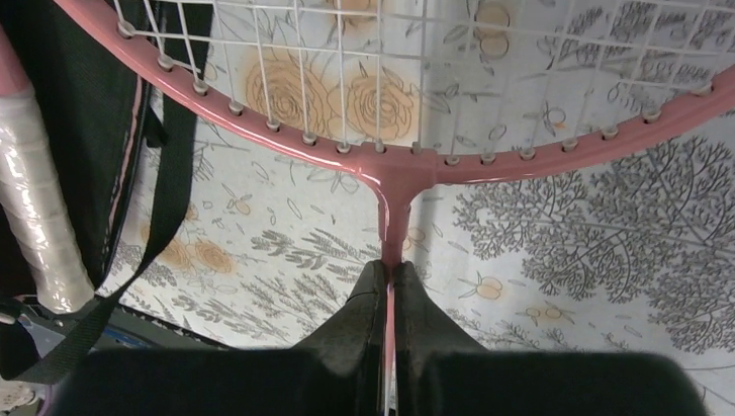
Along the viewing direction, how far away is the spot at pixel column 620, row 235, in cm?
15.5cm.
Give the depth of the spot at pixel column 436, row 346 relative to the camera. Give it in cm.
7.6cm.
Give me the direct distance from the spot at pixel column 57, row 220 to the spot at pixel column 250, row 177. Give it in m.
0.106m.
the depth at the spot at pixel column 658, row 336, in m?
0.176m.
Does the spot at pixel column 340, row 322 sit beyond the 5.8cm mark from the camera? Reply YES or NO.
YES.
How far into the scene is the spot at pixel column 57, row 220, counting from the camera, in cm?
23.4cm.
